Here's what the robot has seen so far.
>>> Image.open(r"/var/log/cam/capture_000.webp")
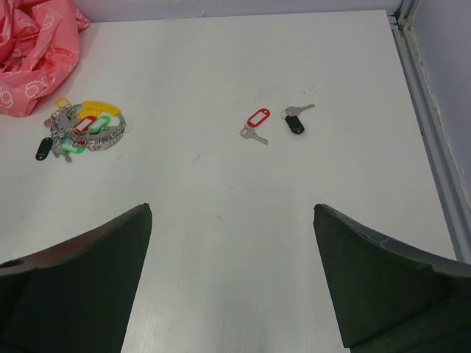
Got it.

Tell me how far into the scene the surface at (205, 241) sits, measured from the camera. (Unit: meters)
0.410m.
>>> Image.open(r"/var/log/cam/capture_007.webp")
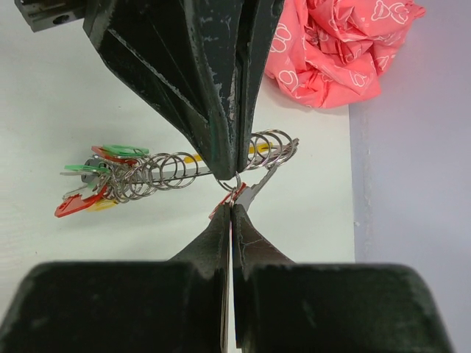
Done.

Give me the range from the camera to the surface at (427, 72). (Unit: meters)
0.537m.
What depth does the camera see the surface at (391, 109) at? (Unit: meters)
0.592m.
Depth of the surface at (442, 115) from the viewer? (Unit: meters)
0.524m.
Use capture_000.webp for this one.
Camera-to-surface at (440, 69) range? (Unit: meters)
0.511m.
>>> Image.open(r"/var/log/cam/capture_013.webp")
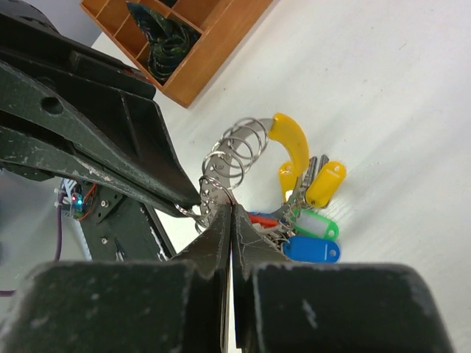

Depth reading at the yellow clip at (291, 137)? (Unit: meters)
0.174m.
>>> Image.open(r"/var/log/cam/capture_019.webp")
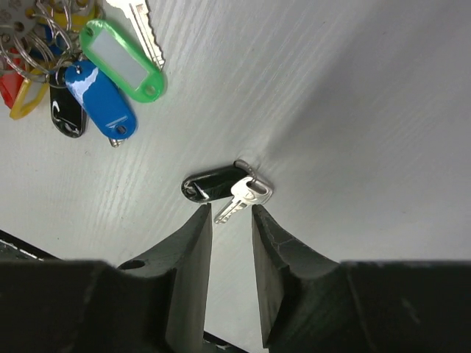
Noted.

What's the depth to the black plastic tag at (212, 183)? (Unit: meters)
0.181m.
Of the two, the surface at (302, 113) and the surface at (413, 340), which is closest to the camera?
The surface at (413, 340).
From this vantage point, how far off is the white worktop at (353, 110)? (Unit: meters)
0.142m.
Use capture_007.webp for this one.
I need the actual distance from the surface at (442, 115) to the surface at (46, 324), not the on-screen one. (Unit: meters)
0.651m.
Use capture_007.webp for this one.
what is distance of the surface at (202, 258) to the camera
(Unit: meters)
0.080m.
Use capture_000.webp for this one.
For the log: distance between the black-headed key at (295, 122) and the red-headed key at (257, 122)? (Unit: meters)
0.066m.
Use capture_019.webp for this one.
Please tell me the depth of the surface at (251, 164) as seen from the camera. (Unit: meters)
0.172m.
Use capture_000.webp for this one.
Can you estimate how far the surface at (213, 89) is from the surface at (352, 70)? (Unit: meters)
0.267m.
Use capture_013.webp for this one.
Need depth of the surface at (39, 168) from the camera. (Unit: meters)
0.144m.
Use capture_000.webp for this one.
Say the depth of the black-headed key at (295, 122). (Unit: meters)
0.486m.
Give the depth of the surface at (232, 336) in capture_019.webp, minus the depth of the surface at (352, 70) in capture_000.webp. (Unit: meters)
-0.240m.
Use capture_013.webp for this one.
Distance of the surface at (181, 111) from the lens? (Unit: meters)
0.397m.
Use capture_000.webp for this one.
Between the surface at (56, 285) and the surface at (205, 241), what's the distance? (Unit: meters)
0.345m.
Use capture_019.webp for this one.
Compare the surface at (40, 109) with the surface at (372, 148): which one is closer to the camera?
The surface at (372, 148).
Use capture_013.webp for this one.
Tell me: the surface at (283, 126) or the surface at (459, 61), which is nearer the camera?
The surface at (283, 126).
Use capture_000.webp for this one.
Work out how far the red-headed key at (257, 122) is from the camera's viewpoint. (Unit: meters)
0.501m.
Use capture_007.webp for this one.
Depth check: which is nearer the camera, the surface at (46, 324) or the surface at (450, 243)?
The surface at (46, 324).
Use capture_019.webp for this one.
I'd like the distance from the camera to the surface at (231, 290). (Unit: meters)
0.251m.
